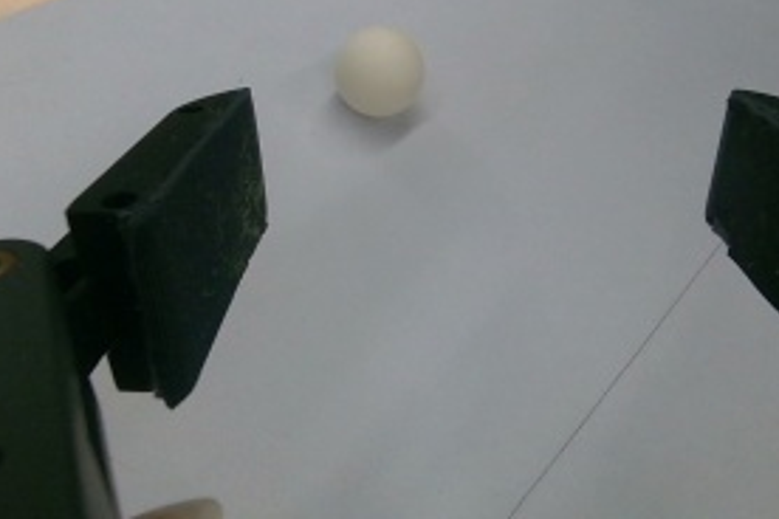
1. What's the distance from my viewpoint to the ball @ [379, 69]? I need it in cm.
26cm.
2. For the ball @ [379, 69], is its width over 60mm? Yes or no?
No.
